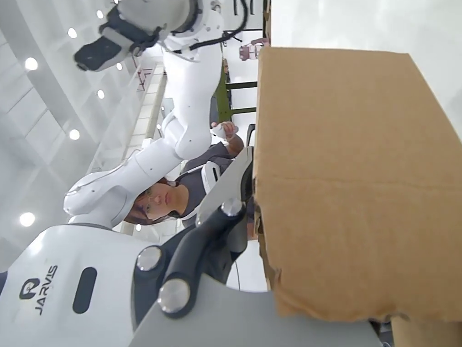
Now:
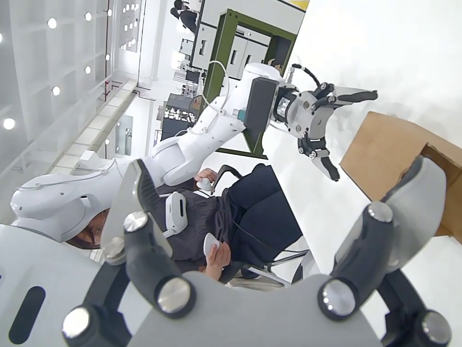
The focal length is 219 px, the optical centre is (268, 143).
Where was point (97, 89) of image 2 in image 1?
[134, 81]
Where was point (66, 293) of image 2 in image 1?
[114, 268]
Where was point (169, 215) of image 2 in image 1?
[206, 183]
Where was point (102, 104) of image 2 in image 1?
[143, 93]
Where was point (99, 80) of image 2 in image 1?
[132, 72]
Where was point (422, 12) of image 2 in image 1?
out of view
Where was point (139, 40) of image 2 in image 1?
hidden
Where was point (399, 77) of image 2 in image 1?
out of view
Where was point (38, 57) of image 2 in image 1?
[73, 69]
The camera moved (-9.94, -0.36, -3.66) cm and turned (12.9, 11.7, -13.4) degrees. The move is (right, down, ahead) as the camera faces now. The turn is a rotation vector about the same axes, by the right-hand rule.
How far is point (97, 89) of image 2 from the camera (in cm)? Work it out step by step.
In image 1: (134, 81)
Lens distortion: too large to triangulate
Estimated depth ≈ 555.7 cm
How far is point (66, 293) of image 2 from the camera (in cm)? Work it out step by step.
In image 1: (114, 268)
Lens distortion: too large to triangulate
Estimated depth ≈ 28.4 cm
